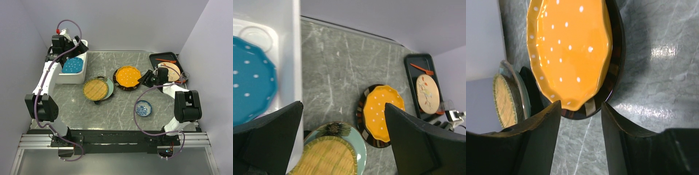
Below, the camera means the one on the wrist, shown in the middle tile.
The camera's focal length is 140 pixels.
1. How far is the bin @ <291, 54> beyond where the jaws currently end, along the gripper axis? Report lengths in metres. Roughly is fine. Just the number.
0.13
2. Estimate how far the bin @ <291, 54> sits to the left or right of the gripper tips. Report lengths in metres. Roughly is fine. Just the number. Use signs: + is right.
-0.10
